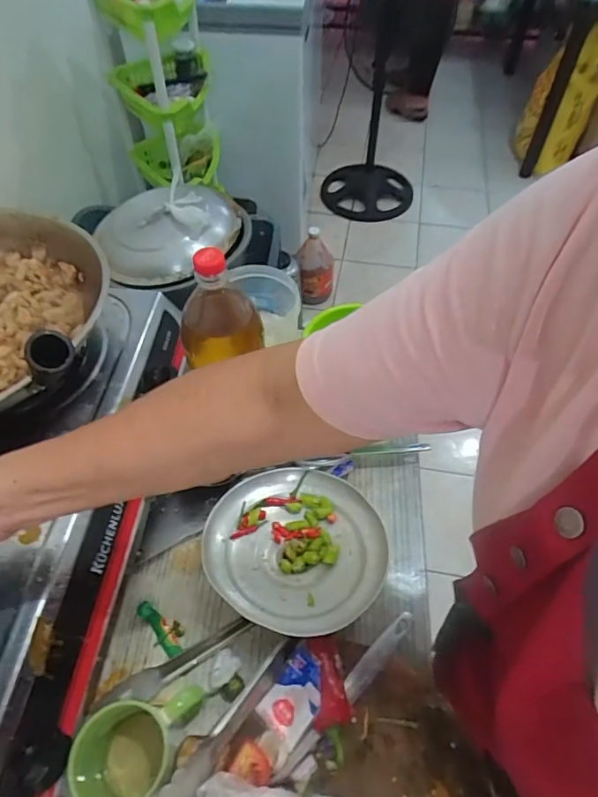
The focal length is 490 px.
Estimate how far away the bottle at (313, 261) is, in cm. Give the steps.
Endpoints: (311, 226), (320, 304)
Physical size ≈ 27.6 cm
Apparent size = √((320 - 311)² + (304 - 226)²) = 79 px
Distance = focal length · physical size / apparent size = 490 · 27.6 / 79 = 171.2 cm
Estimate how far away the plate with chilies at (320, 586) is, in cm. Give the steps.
Endpoints: (200, 551), (388, 551)
Physical size ≈ 22.1 cm
Apparent size = 388 - 200 = 188 px
Distance = focal length · physical size / apparent size = 490 · 22.1 / 188 = 57.6 cm
